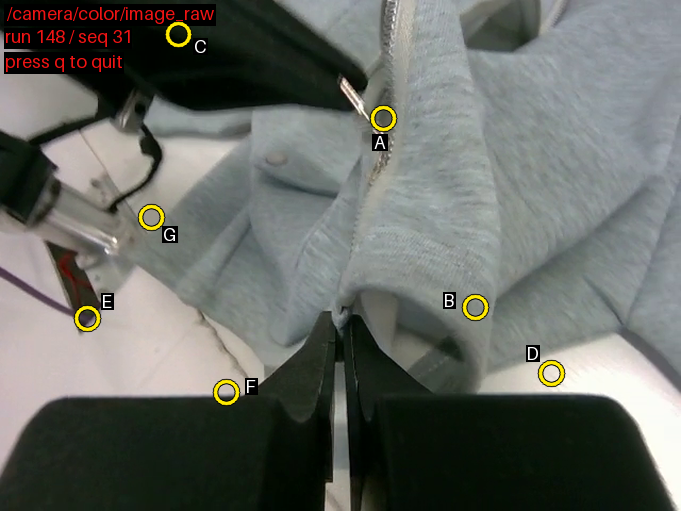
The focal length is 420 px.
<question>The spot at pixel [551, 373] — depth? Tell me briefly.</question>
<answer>About 25.2 cm from the camera.</answer>
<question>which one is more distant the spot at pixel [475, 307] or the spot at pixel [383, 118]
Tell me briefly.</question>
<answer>That's the spot at pixel [383, 118].</answer>
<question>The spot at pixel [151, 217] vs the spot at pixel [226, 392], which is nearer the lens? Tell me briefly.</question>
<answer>That's the spot at pixel [226, 392].</answer>
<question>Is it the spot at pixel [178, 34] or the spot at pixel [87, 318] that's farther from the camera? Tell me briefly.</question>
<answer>The spot at pixel [87, 318] is farther.</answer>
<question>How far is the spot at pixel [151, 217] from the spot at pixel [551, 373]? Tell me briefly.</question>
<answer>About 44.8 cm apart.</answer>
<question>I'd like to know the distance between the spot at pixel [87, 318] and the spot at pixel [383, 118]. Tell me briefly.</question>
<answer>They're about 45.7 cm apart.</answer>
